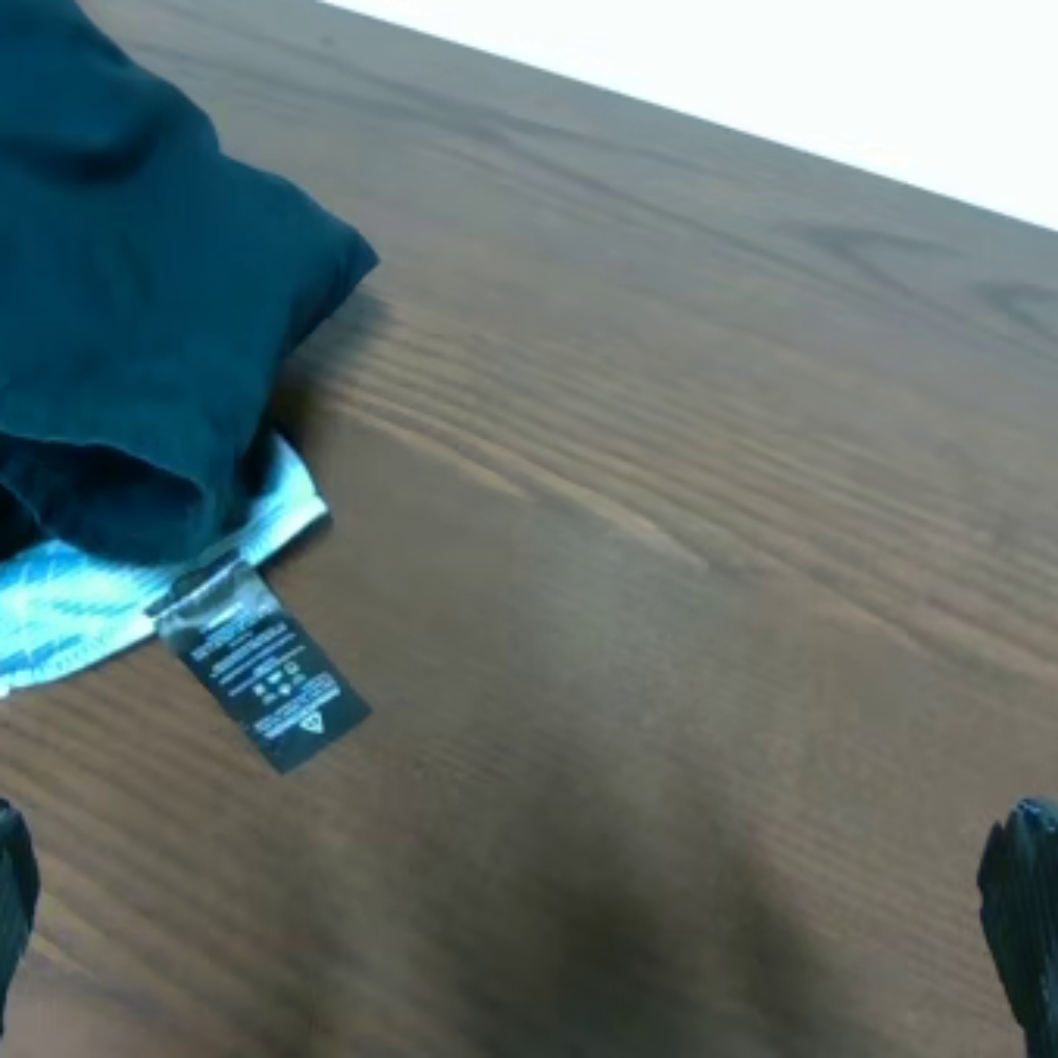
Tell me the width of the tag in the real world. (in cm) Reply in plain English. The tag has a width of 2.8 cm.
